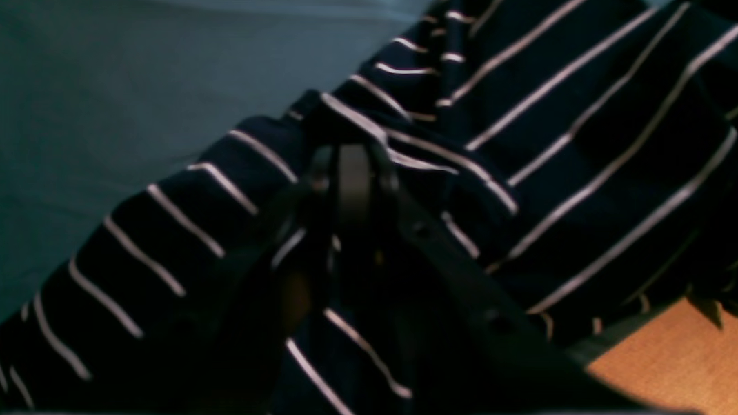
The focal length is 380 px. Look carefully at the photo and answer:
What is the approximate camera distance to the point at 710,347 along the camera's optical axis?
923 millimetres

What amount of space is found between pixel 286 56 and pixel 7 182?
18.4cm

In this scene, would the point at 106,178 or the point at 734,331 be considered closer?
the point at 106,178

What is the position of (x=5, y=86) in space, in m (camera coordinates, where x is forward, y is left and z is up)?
(0.226, 0.232, 0.078)

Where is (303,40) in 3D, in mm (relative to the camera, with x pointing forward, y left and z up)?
(234, 41, 105)

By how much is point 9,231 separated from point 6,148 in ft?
0.173

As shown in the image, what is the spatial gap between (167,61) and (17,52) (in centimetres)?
10.2

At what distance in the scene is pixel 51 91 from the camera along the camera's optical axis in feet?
0.739

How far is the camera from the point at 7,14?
0.777 feet

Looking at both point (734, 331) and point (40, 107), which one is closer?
point (40, 107)

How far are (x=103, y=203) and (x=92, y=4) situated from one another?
13.9cm

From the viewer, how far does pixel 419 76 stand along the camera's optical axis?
206mm

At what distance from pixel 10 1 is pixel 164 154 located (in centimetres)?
16.5

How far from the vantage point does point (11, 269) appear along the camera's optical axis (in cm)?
20.2

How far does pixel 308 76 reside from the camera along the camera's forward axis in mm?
228

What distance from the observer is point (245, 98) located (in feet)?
0.740

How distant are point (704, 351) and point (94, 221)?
1.244 m

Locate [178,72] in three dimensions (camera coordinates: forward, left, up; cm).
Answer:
(22.9, 12.0, 8.5)

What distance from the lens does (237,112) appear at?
22.3 centimetres

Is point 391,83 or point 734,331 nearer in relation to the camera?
point 391,83

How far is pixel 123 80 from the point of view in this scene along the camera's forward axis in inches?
8.95
